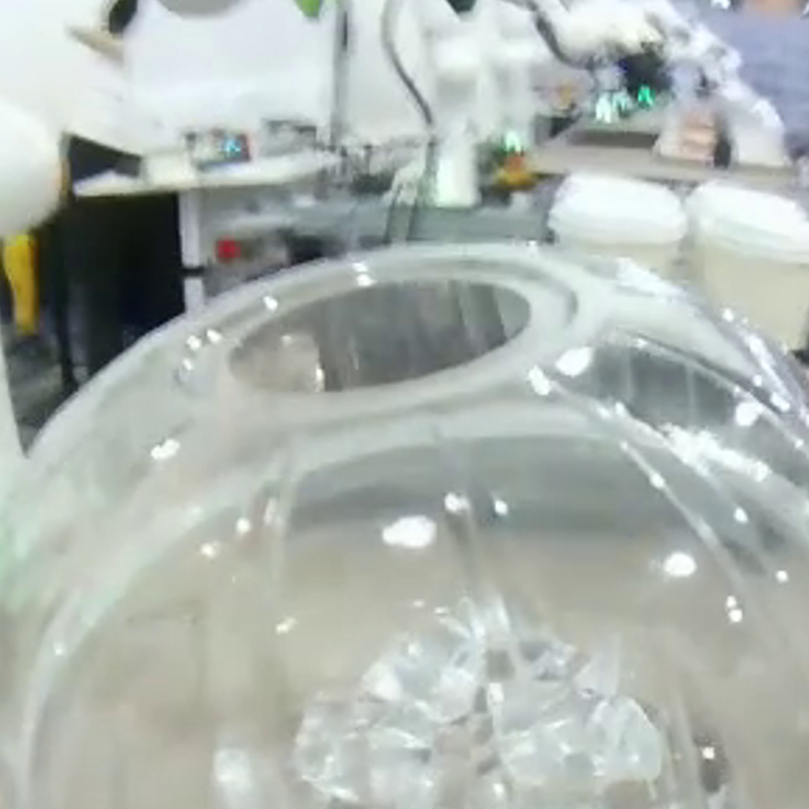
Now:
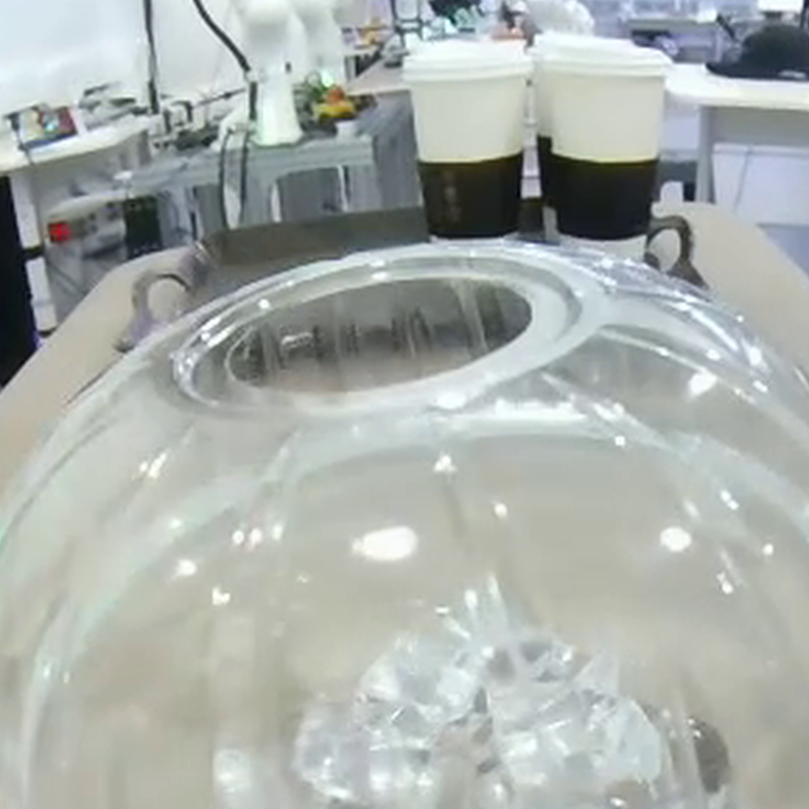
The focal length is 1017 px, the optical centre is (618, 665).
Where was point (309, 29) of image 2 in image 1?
[501, 86]
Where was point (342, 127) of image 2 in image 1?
[518, 198]
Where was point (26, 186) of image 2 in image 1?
[195, 205]
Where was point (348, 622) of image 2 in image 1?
moved
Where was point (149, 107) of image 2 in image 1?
[328, 145]
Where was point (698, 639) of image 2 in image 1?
moved
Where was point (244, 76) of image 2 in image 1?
[427, 130]
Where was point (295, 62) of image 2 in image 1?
[480, 122]
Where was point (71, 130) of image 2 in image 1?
[247, 156]
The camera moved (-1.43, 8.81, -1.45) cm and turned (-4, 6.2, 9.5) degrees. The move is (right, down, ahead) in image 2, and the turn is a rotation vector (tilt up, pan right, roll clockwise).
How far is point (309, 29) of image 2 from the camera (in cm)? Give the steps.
Match in image 1: (501, 86)
Lens distortion: too large to triangulate
Depth ≈ 219.2 cm
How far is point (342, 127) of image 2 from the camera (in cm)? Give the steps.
Match in image 1: (518, 198)
Lens distortion: too large to triangulate
Depth ≈ 215.1 cm
